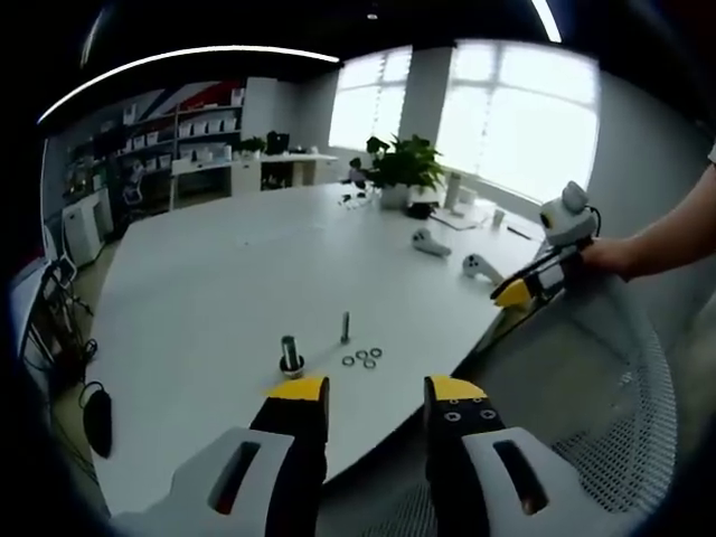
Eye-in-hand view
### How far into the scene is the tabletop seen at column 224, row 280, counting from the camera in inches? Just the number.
17.8

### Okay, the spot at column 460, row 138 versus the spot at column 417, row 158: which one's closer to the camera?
spot at column 417, row 158

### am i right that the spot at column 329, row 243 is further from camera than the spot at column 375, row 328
Yes

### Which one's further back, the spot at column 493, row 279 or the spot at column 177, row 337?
spot at column 493, row 279

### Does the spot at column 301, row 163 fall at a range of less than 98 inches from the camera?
No

